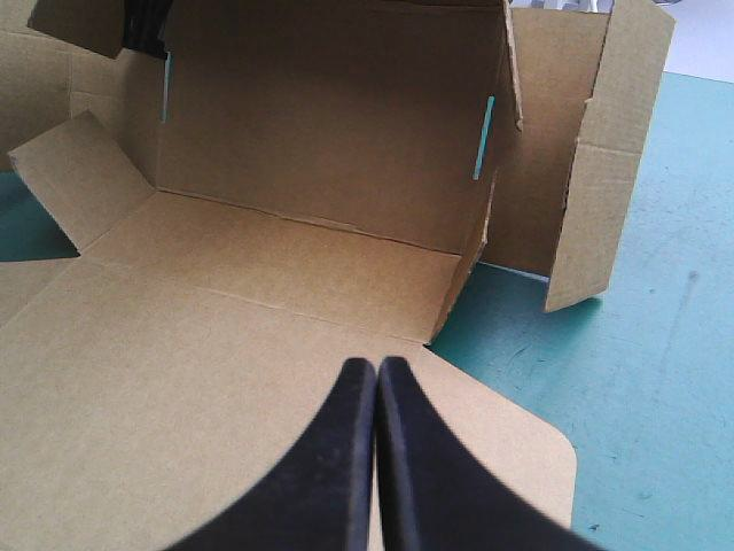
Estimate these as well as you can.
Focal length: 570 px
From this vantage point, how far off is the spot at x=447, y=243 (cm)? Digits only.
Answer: 42.7
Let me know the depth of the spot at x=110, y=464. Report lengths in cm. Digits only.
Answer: 27.9
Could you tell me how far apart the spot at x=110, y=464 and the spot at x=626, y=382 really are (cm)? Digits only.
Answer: 28.9
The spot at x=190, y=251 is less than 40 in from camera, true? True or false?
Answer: True.
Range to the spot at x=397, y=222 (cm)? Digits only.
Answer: 43.6
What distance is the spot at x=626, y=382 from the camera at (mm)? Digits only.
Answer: 343
